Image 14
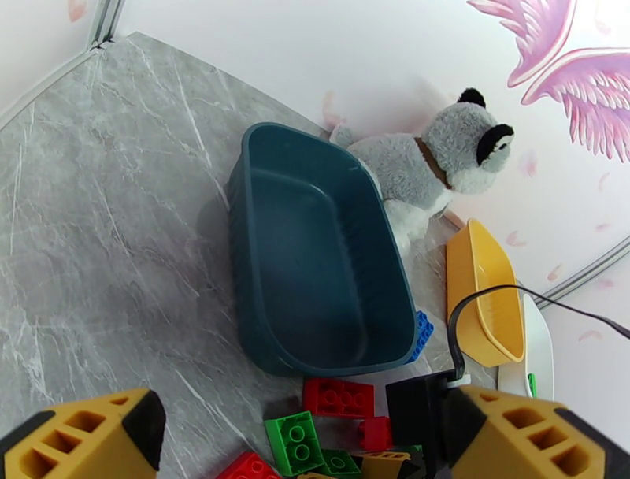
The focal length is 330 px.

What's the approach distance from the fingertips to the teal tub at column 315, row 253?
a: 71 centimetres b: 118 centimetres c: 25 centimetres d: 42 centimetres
c

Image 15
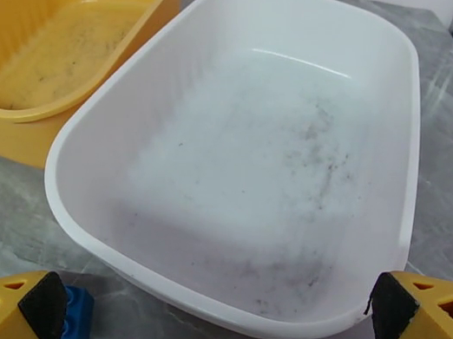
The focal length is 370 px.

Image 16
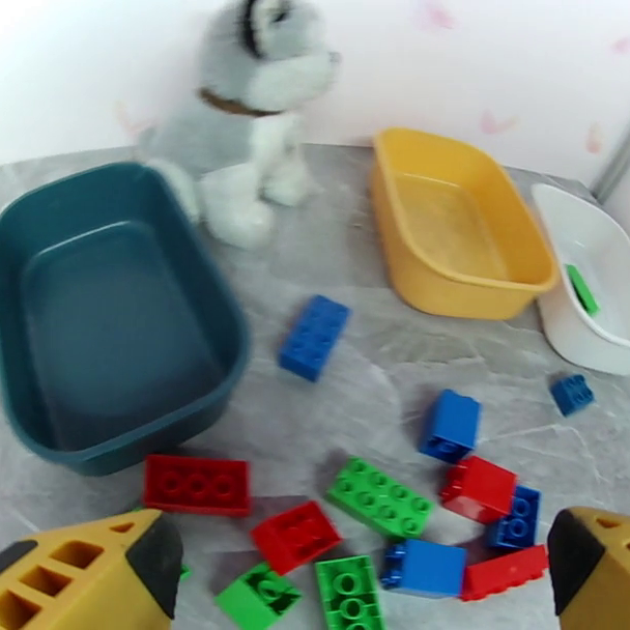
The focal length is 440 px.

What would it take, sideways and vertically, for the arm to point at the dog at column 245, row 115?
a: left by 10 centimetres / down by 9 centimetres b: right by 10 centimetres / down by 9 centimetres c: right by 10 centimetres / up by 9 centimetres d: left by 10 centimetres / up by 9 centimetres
d

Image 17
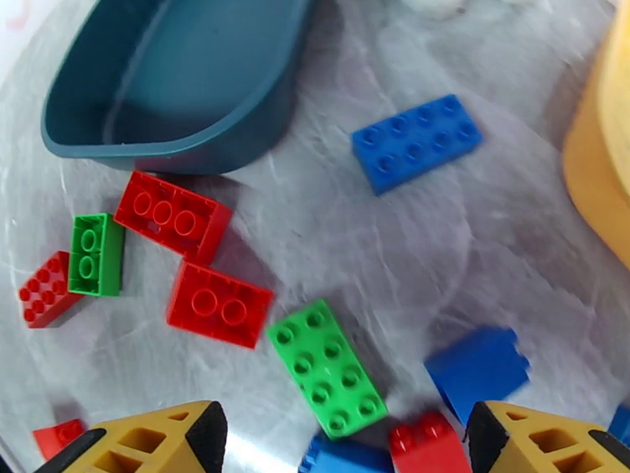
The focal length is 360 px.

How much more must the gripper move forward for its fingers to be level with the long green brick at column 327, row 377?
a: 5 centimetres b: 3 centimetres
a

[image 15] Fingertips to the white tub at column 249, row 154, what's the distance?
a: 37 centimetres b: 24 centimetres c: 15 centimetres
c

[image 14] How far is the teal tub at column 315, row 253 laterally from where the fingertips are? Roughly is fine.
Right by 1 centimetre

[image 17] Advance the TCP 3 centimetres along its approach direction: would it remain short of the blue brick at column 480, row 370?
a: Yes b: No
a

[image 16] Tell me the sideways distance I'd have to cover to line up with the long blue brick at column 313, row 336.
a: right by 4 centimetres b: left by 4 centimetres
b

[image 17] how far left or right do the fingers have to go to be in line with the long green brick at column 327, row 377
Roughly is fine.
Left by 1 centimetre

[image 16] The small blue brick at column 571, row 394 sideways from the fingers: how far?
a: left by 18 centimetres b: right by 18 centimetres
b

